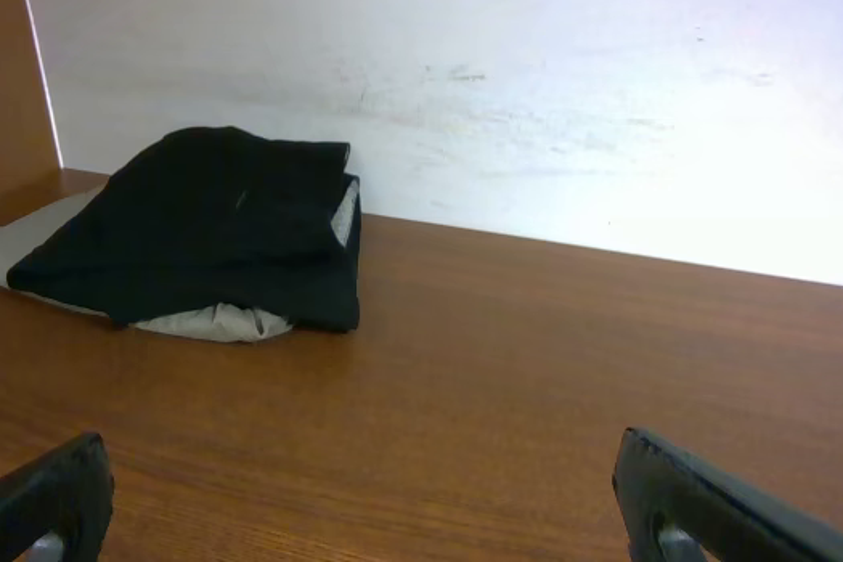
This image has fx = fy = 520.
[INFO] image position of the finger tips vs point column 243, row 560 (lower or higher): higher
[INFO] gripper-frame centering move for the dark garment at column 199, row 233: left by 146 mm; down by 95 mm
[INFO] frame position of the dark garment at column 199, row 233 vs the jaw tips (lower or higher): higher
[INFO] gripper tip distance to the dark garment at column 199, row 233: 390 mm
